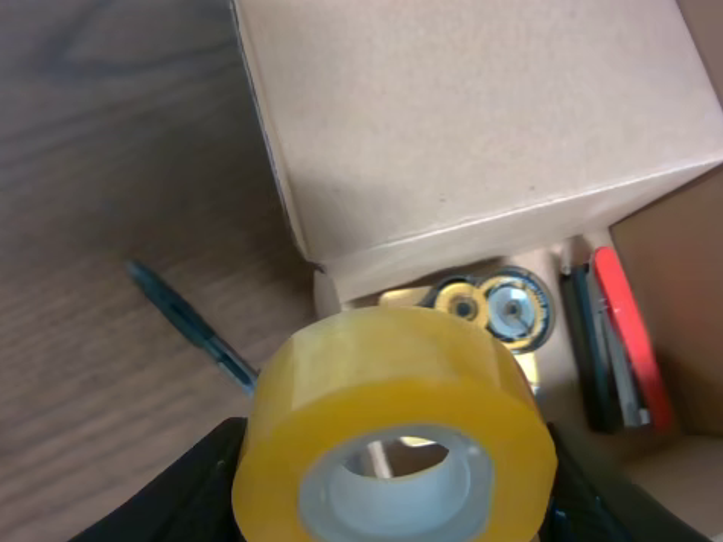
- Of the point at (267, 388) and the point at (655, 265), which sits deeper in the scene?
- The point at (655, 265).
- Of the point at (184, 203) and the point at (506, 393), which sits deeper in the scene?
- The point at (184, 203).
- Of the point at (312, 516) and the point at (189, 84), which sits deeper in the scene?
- The point at (189, 84).
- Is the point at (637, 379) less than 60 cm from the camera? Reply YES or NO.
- YES.
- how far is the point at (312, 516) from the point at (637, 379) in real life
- Approximately 23.9 cm.
